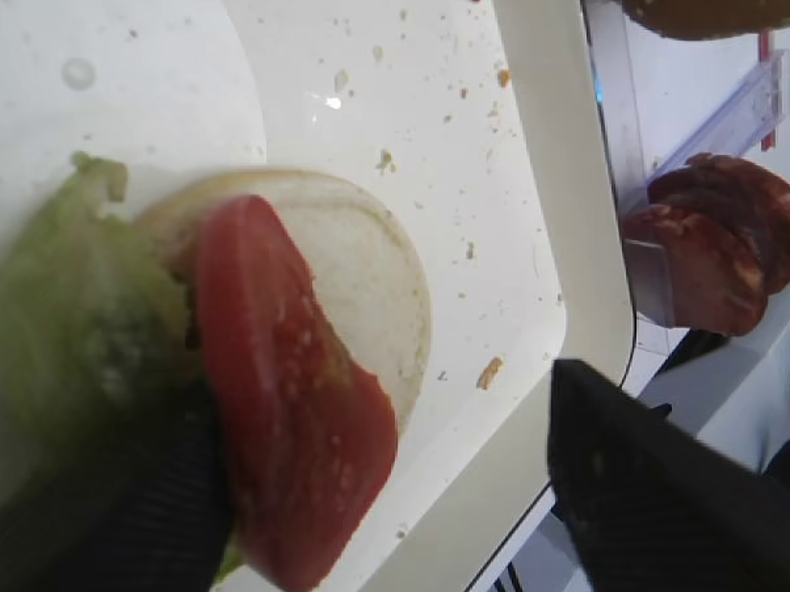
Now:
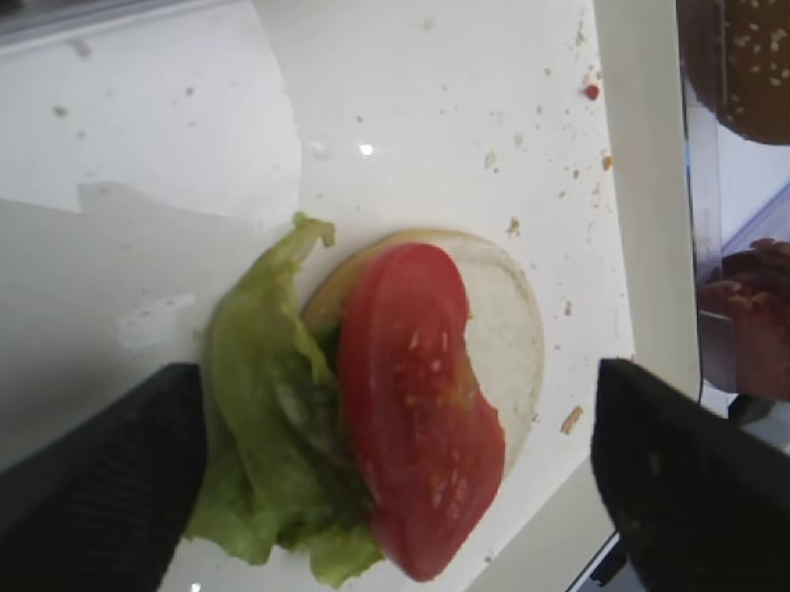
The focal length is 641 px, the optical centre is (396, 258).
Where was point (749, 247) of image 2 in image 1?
[685, 164]
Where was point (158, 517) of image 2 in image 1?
on the gripper
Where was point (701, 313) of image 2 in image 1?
[629, 242]
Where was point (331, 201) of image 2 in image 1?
[108, 142]
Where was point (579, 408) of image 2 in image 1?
[497, 360]
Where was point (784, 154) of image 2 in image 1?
[729, 57]
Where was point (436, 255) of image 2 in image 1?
[245, 201]
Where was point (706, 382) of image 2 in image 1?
[642, 317]
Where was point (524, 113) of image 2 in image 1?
[382, 20]
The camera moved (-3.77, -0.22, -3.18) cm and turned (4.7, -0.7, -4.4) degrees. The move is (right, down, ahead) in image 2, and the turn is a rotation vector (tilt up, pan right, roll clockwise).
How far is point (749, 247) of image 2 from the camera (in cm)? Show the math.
Same point in image 1: (685, 164)
Lens distortion: small
With the camera's turn undone = (685, 164) rotated by (-4.7, 0.7, 4.4) degrees = (697, 239)
Disparity in x = 697 - 749 = -52 px
Pixels from centre = 697 - 396 = 301 px
Depth = (focal length × move right - pixels from centre × move ahead) / disparity = (641 × (-3.77) - 301 × (-3.18)) / (-52) = (-2416.57 - (-957.18)) / (-52) = -1459.39 / (-52) = 28.1 cm
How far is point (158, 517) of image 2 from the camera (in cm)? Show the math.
Same point in image 1: it moves with the camera, so can't triangulate
Estimated depth ≈ 10.0 cm
